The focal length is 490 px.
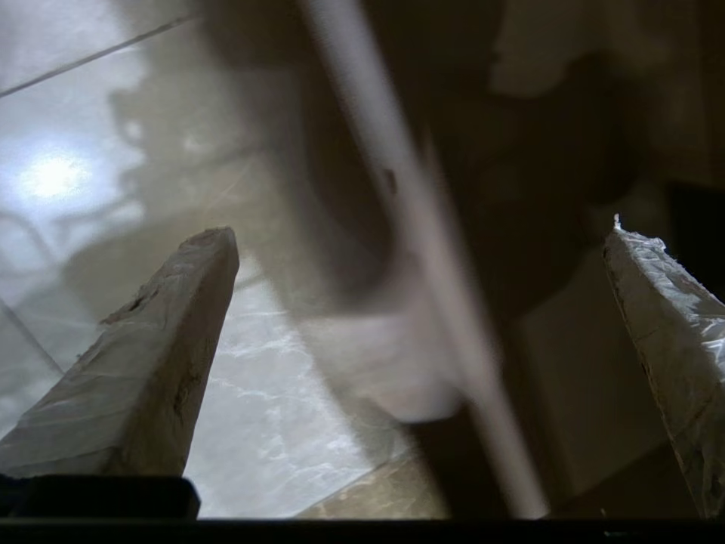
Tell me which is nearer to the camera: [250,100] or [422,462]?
[250,100]

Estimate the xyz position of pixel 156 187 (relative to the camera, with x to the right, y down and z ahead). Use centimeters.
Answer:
(-19.1, -7.8, 45.8)

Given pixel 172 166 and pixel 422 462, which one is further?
pixel 422 462

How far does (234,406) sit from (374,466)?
0.20 m

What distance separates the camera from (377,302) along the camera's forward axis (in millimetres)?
554

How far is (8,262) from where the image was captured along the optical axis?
45.0 centimetres

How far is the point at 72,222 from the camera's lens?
45.1 cm

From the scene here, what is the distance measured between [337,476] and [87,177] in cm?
44.3

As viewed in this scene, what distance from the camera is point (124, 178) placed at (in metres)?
0.45

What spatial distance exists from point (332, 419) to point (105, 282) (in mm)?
293

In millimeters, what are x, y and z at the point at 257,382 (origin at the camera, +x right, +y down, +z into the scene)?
(-117, 124, 547)

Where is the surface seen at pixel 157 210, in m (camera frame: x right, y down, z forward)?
(-0.193, -0.058, 0.465)

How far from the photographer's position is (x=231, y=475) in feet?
1.90

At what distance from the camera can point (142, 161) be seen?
448mm

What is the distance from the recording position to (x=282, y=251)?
0.51 metres

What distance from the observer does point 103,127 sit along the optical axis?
1.419 ft

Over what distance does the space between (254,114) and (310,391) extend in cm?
31.0

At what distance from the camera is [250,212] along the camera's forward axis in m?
0.49

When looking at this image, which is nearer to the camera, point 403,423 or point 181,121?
point 181,121

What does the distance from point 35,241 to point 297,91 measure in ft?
0.90

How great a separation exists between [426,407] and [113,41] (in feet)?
1.67
